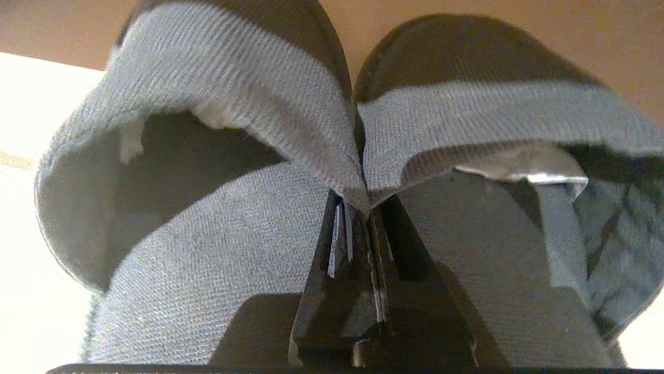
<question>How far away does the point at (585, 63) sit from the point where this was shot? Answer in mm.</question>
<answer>Approximately 175 mm.</answer>
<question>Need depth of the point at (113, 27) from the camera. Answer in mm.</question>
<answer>That's 203 mm.</answer>
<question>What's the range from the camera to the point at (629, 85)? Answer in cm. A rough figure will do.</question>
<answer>Approximately 17 cm.</answer>
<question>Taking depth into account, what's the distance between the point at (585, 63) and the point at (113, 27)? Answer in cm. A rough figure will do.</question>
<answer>Estimated: 27 cm.</answer>
